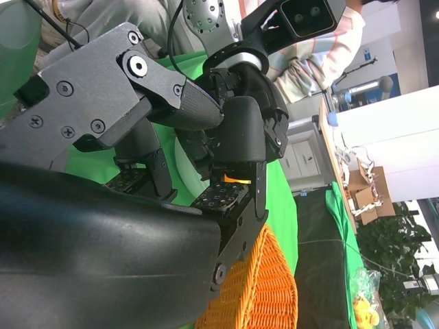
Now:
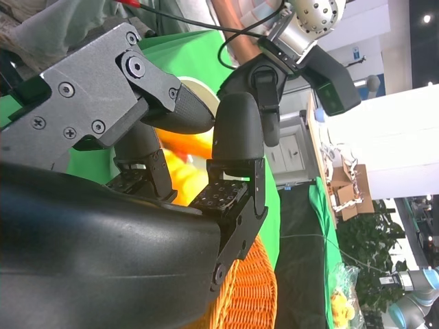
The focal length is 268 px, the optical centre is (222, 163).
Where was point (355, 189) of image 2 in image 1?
[374, 192]
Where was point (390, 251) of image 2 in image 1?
[416, 255]
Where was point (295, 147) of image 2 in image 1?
[309, 152]
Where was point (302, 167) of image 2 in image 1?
[318, 172]
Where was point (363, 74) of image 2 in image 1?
[375, 75]
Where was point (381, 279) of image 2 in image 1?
[404, 283]
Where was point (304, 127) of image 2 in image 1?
[317, 132]
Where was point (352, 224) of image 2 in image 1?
[374, 228]
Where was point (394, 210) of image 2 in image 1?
[418, 212]
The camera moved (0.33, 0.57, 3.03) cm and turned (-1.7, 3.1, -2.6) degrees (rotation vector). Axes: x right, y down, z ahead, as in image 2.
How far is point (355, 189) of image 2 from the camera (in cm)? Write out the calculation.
Same point in image 1: (374, 192)
Lens distortion: small
Corrected for the turn = (374, 192) rotated by (1.7, -3.1, 2.6) degrees = (354, 190)
Parallax in x = 354 - 355 = -1 px, too small to triangulate
Estimated depth: about 222.9 cm
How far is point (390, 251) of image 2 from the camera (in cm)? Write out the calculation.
Same point in image 1: (416, 255)
Lens distortion: small
Corrected for the turn = (416, 255) rotated by (1.7, -3.1, 2.6) degrees = (389, 251)
Parallax in x = 389 - 390 = -1 px, too small to triangulate
Estimated depth: about 390.6 cm
